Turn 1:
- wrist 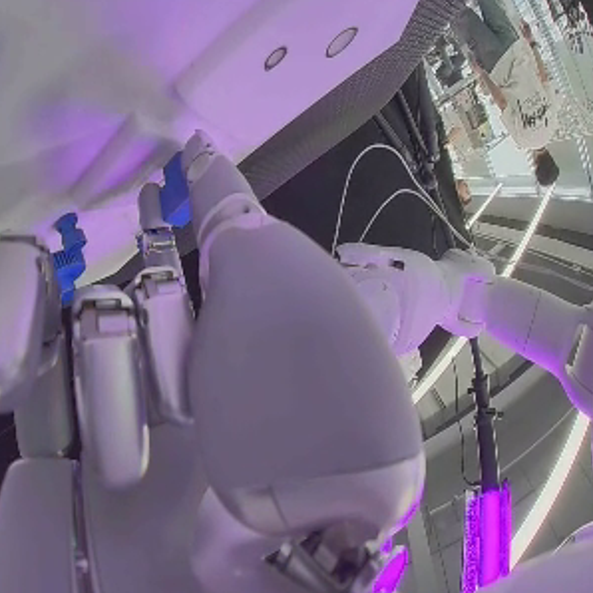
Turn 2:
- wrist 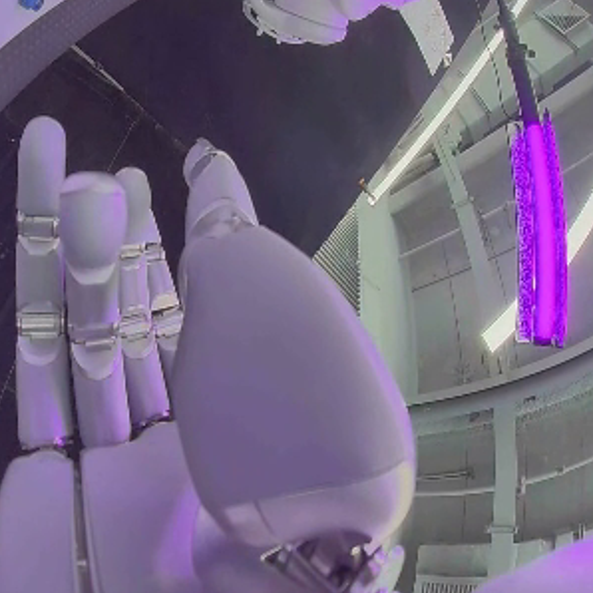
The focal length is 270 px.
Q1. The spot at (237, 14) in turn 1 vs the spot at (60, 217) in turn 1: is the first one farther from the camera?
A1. nope

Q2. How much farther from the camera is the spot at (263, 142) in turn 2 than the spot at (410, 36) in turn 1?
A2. 79.4 cm

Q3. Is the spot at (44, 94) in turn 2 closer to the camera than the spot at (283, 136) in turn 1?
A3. nope

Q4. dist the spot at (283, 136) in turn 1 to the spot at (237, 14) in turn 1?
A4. approximately 20.9 cm

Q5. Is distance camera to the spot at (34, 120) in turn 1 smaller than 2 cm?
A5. nope

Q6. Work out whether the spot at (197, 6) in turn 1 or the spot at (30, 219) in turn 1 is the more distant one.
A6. the spot at (30, 219) in turn 1

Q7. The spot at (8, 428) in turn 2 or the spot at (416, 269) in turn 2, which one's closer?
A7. the spot at (8, 428) in turn 2

